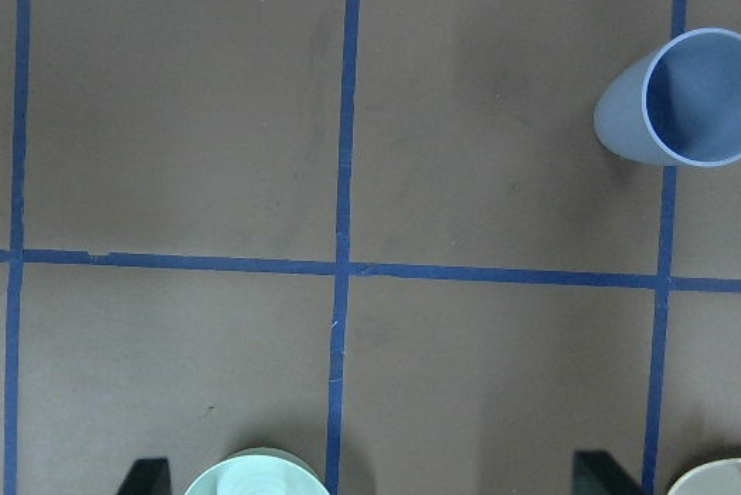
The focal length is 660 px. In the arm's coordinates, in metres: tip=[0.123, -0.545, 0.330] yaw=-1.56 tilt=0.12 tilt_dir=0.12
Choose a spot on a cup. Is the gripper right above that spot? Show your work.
Cup: at (689, 107)
Going straight down, the gripper lands at: (345, 318)
Error right in the picture ≈ 0.240 m
Error up in the picture ≈ 0.145 m
Picture right, in the arm's axes = (cos(yaw), sin(yaw)) = (cos(-1.56), sin(-1.56)) = (0.011, -1.000)
Picture up, in the arm's axes = (-sin(yaw), cos(yaw)) = (1.000, 0.011)
Move = error right × picture right + error up × picture up = 0.240 × (0.011, -1.000) + 0.145 × (1.000, 0.011) = (0.148, -0.238) m
Target = tip + move = (0.123, -0.545) + (0.148, -0.238) = (0.271, -0.783) m
Length of the move = √(0.148² + (-0.238)²) = 0.280 m
Lined up (within 0.02 m)? 0.280 ≥ 0.02, so no
